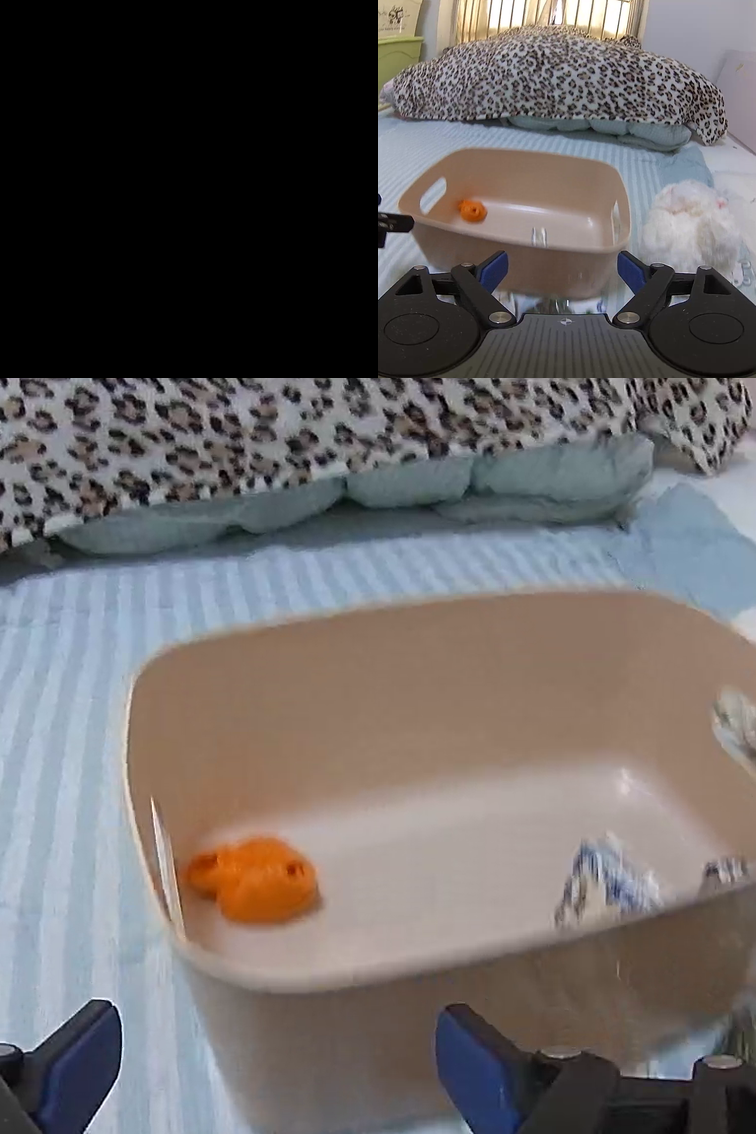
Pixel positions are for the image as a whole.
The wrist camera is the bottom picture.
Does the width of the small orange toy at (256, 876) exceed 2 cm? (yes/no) yes
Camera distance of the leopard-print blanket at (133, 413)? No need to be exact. 57 cm
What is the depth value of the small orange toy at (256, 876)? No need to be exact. 33 cm
